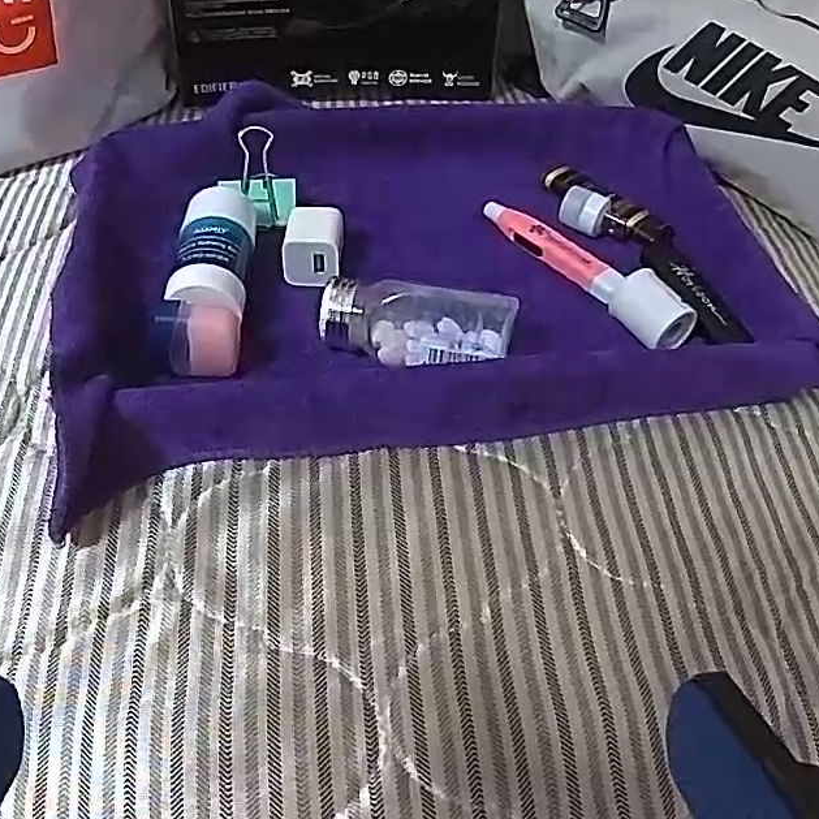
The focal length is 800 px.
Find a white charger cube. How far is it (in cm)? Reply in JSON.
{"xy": [311, 244], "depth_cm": 36.1}
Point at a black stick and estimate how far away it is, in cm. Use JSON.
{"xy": [695, 297], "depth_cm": 36.0}
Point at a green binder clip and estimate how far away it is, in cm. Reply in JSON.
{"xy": [270, 188], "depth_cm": 40.1}
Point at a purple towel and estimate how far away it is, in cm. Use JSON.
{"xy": [425, 396], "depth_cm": 30.5}
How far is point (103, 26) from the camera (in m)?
0.409
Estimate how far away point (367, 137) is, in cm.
43.3
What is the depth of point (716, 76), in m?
0.393
